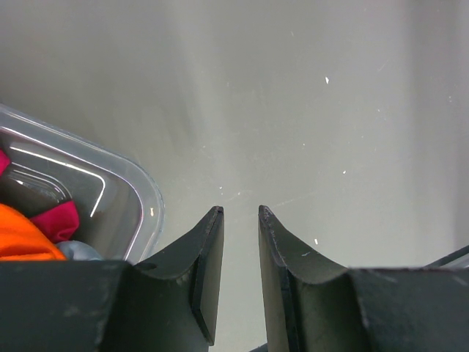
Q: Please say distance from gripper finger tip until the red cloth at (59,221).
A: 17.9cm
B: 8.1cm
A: A: 17.9cm
